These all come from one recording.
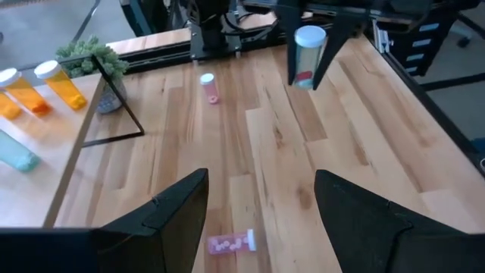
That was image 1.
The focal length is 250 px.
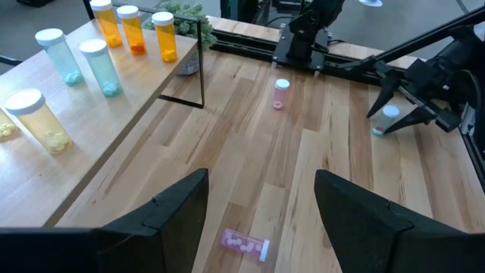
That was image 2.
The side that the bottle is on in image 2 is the left.
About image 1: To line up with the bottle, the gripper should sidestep left.
